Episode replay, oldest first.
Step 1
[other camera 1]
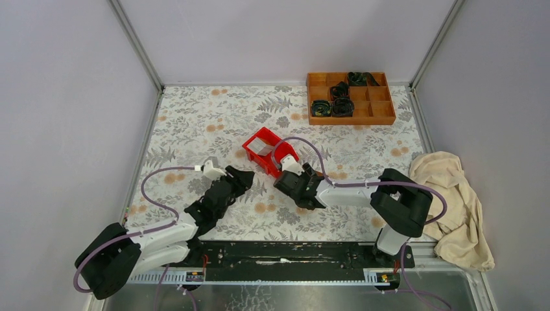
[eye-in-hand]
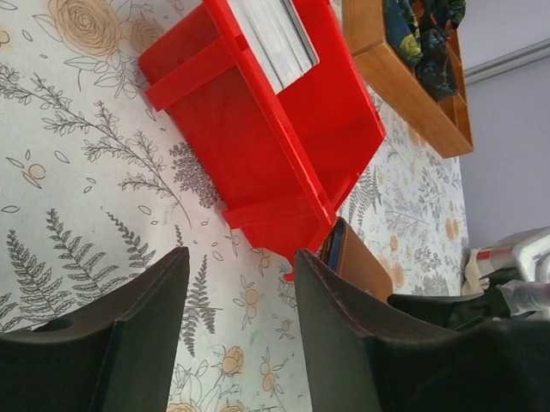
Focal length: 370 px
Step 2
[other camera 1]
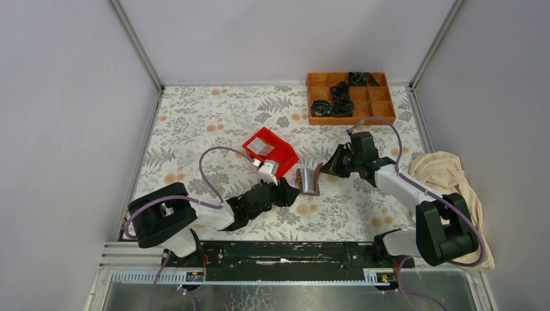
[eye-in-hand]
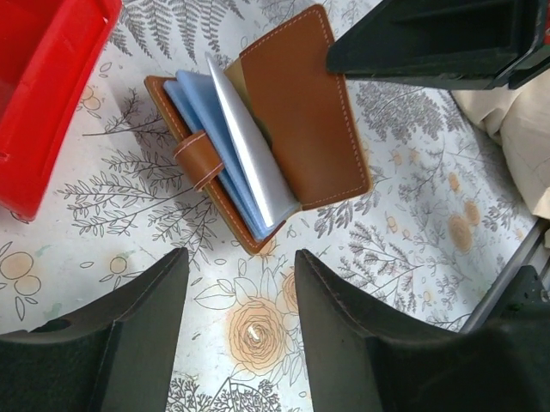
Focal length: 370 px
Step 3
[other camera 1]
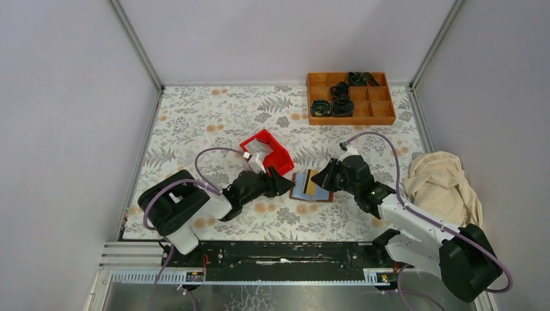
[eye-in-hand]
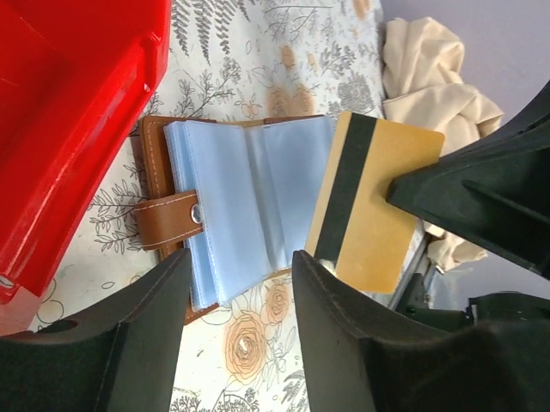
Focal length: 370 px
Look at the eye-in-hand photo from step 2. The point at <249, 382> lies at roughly 200 millimetres from the camera.
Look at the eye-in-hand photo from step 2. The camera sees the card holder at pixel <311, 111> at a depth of 201 millimetres.
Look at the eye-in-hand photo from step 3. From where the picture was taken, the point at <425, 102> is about 499 millimetres away.
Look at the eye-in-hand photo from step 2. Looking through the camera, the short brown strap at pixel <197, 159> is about 170 millimetres away.
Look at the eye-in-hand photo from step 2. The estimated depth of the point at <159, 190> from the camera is 199 millimetres.
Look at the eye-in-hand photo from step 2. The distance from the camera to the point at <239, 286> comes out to 213 millimetres.
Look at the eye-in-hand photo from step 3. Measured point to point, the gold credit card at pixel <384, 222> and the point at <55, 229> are 140 millimetres apart.
